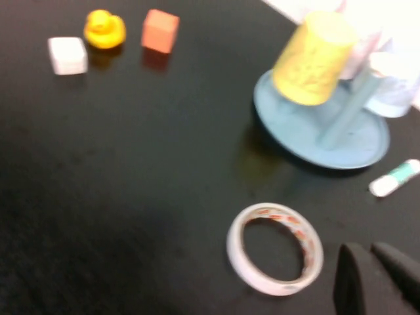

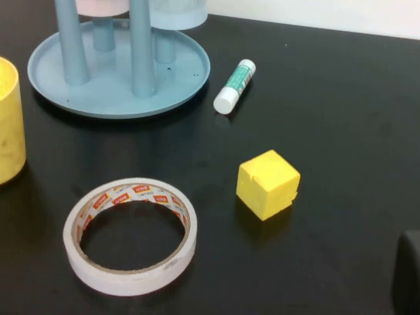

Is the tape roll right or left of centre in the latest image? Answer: Left.
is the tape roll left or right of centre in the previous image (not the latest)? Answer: Right.
